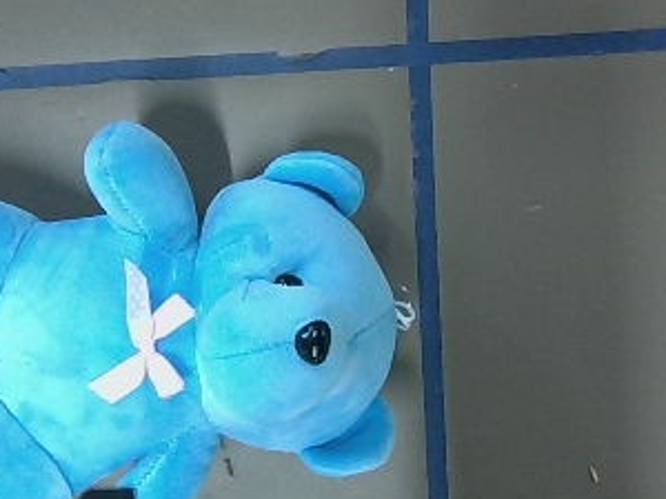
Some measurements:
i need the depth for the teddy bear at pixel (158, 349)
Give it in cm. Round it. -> 42 centimetres
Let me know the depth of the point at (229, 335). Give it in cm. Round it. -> 41 centimetres
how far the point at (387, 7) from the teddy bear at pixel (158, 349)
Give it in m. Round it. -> 0.18 metres
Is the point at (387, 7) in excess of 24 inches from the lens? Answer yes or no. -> no
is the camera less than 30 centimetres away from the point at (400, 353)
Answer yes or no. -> no
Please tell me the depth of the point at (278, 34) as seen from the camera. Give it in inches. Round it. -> 18 inches
